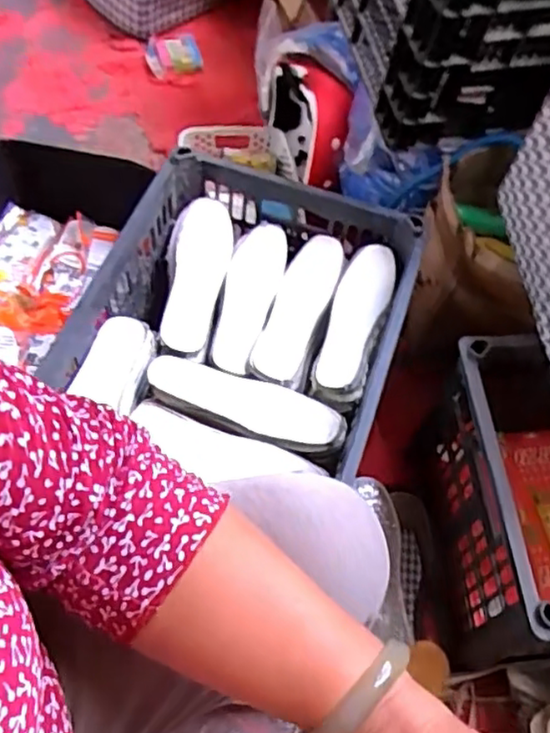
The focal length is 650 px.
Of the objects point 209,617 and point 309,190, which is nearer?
point 209,617

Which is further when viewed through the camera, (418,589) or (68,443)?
(418,589)

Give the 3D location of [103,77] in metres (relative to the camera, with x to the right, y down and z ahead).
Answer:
(-0.380, -0.624, 1.533)

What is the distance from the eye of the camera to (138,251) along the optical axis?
2.684 feet

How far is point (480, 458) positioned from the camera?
725 millimetres

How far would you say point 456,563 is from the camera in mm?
789

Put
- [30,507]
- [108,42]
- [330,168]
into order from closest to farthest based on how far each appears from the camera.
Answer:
[30,507] → [330,168] → [108,42]

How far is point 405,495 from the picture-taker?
34.87 inches

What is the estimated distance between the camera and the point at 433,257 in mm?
956

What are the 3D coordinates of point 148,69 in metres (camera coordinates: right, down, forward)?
(-0.270, -0.618, 1.485)

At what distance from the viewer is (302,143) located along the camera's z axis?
1310mm

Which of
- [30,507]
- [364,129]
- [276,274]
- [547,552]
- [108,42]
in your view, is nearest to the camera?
[30,507]

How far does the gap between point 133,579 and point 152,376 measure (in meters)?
0.47

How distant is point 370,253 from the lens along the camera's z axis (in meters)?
0.90

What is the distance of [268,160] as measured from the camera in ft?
4.09

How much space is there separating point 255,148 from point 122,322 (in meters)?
0.58

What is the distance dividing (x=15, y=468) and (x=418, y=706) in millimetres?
217

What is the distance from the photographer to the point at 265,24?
1230 mm

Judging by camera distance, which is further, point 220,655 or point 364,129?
point 364,129

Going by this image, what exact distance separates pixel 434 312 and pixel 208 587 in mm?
714

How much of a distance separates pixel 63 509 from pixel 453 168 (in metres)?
0.78

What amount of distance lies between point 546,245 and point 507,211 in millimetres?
90

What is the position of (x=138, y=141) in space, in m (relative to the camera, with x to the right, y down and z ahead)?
(-0.273, -0.438, 1.371)
